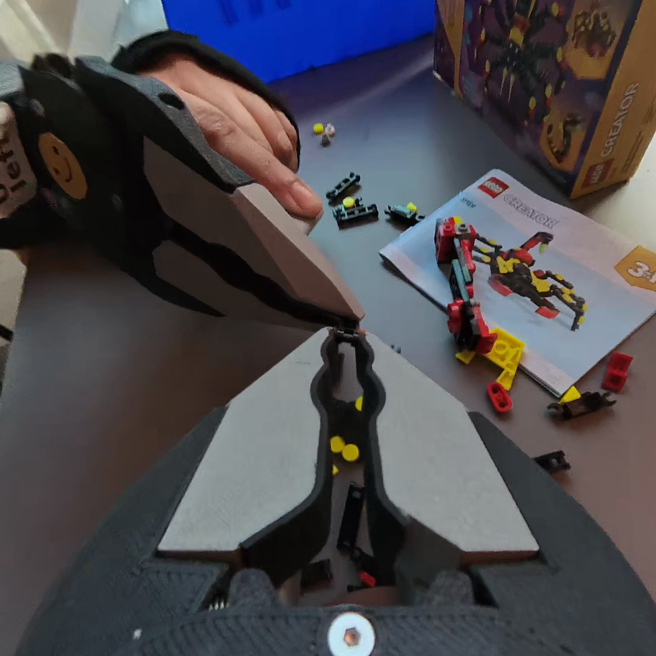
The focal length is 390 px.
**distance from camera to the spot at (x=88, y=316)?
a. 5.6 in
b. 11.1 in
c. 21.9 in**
b

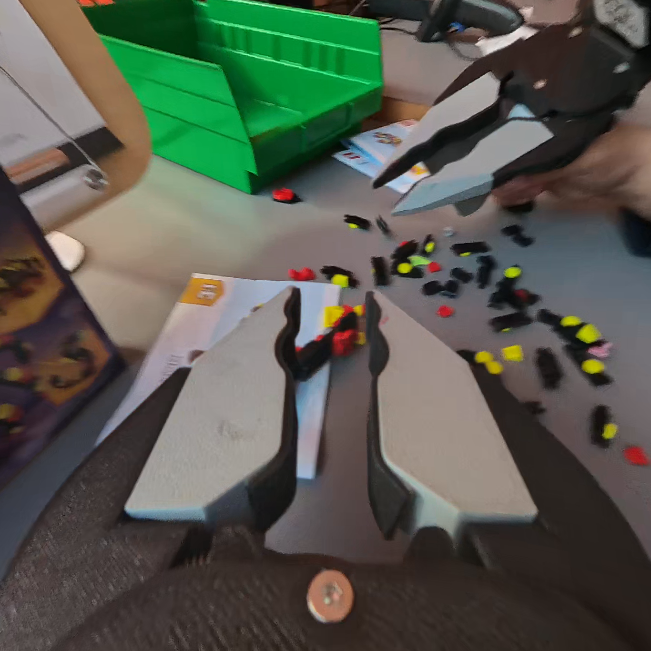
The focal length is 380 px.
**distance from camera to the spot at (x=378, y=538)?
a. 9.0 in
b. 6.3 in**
b

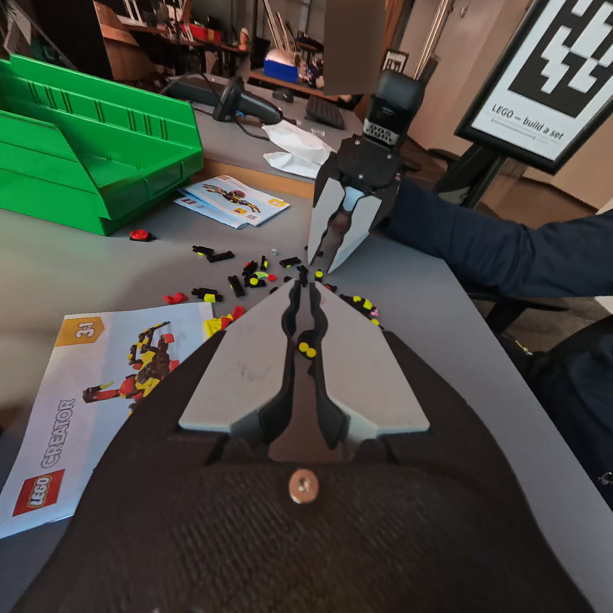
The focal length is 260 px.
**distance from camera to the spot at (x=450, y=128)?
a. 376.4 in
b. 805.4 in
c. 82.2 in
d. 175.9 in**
d

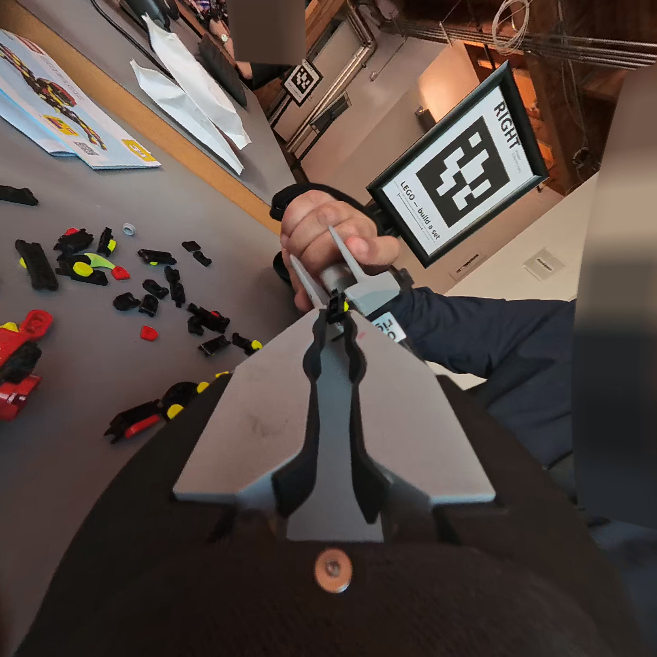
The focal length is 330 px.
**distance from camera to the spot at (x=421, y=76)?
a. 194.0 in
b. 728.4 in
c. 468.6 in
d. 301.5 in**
a

